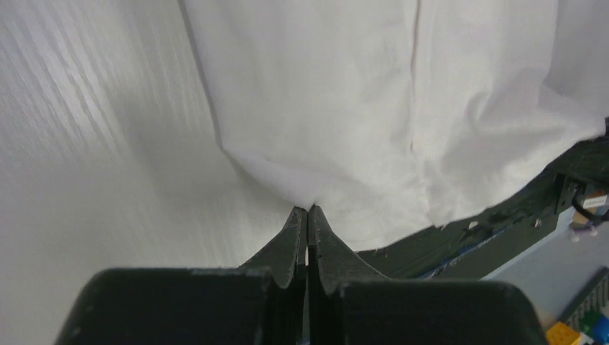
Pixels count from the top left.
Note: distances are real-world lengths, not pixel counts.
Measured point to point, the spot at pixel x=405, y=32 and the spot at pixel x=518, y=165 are 0.125 meters apart.
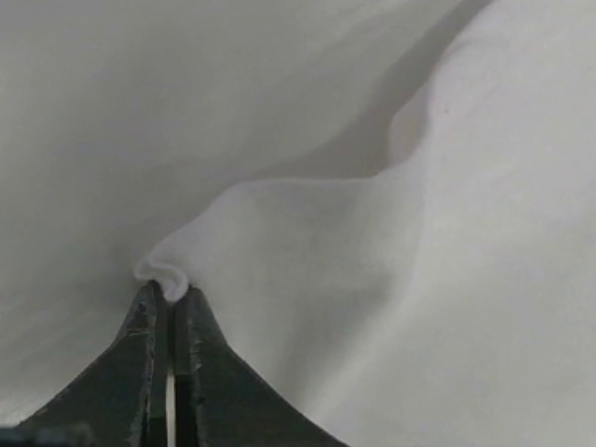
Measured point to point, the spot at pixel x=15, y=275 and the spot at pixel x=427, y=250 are 0.098 meters apart.
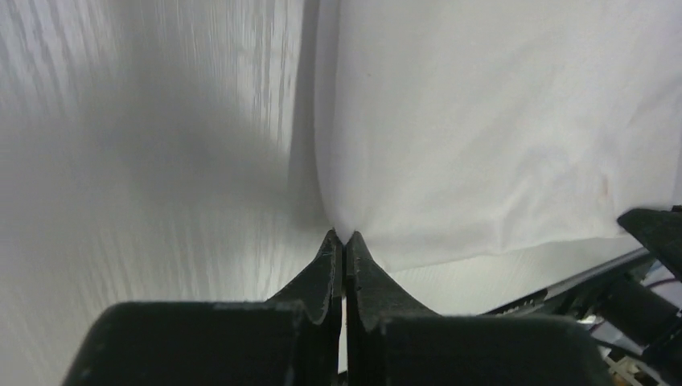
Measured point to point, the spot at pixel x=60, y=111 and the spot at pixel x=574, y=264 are 0.416 meters apart.
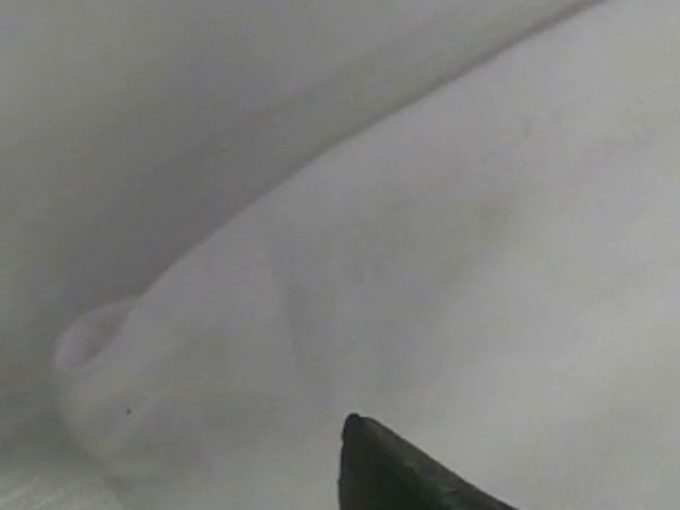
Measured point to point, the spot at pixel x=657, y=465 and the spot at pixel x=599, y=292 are 0.040 meters apart.
